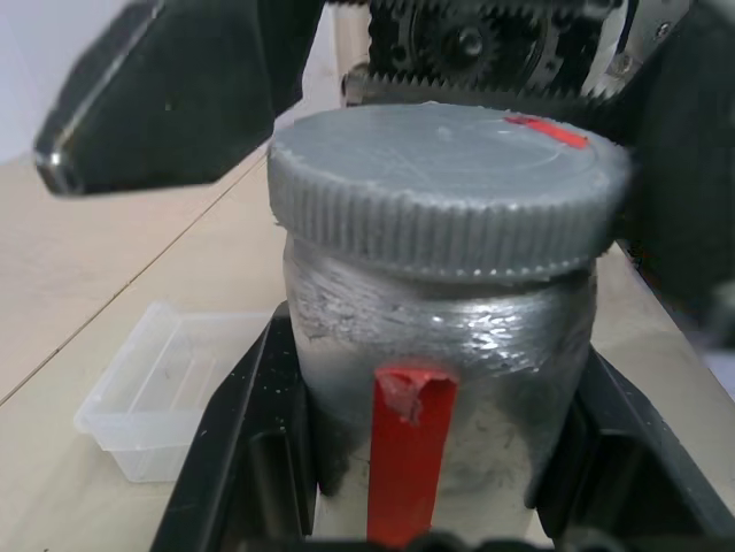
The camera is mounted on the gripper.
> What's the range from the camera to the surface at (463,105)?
0.08 metres
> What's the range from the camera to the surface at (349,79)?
0.09 metres
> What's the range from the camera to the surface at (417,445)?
0.06 metres
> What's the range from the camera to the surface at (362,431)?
0.06 metres
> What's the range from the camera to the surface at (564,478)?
0.07 metres
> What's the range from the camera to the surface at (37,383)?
0.26 metres
